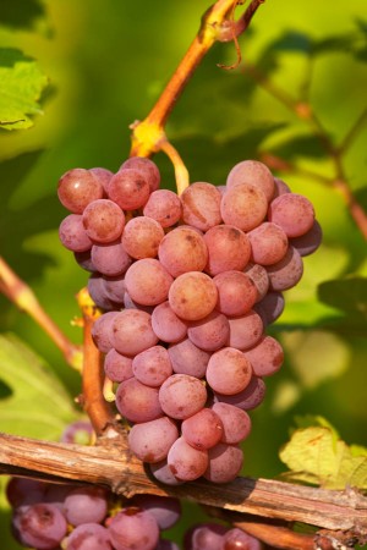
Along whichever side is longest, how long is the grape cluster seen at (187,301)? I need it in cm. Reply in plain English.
The longest visible dimension of the grape cluster seen at (187,301) is 9.9 cm.

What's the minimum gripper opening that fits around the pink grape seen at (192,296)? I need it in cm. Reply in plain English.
A gripper closing on the pink grape seen at (192,296) needs an opening of about 1.5 cm.

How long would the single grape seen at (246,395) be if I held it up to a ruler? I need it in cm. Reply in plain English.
The length of the single grape seen at (246,395) is about 1.6 cm.

